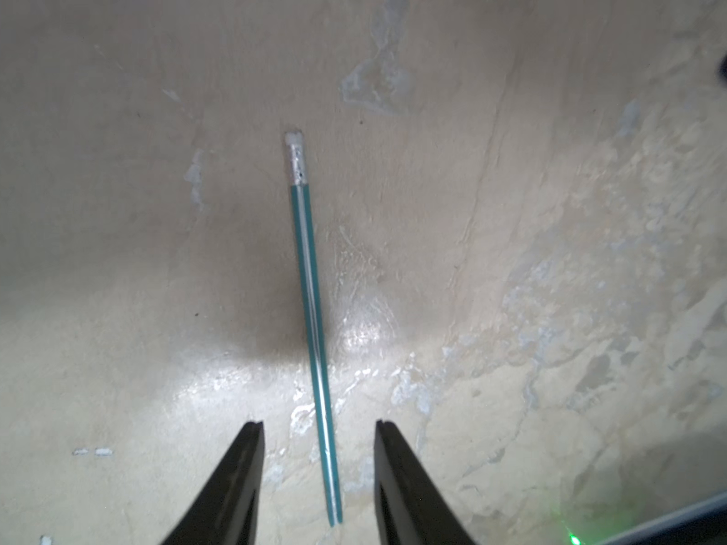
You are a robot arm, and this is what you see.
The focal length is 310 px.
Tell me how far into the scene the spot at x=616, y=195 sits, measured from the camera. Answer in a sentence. Seen from the camera, the spot at x=616, y=195 lies at a depth of 148 mm.
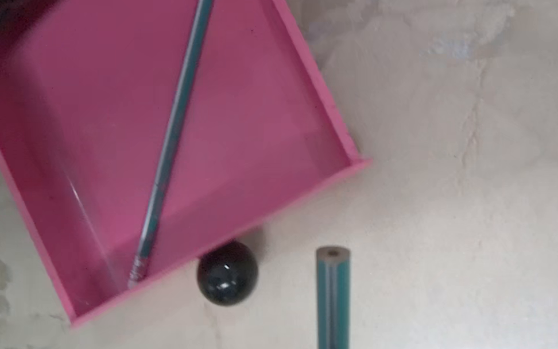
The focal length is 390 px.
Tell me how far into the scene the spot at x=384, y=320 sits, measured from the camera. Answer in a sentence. Seen from the camera, the spot at x=384, y=320 lies at a depth of 189 mm.
